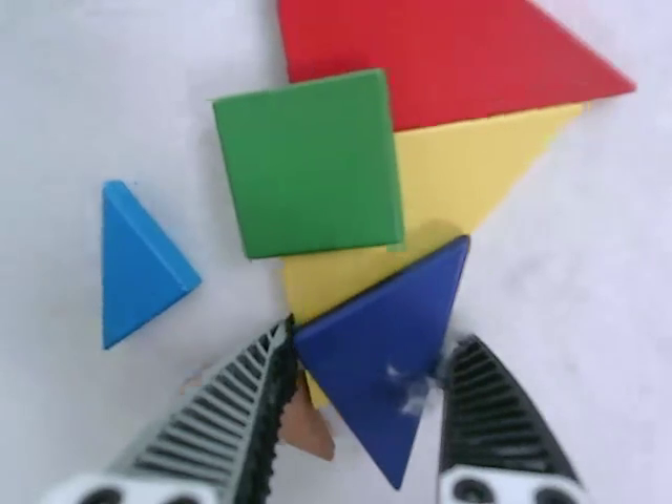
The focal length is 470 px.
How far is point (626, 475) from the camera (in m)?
0.126
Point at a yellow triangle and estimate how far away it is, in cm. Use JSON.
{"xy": [462, 174], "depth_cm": 10.2}
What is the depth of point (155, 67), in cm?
11.2
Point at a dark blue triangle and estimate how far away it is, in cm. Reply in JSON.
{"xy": [382, 345], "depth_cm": 11.4}
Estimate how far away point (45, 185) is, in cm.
12.6
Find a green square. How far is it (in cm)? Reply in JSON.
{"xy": [310, 164], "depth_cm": 9.4}
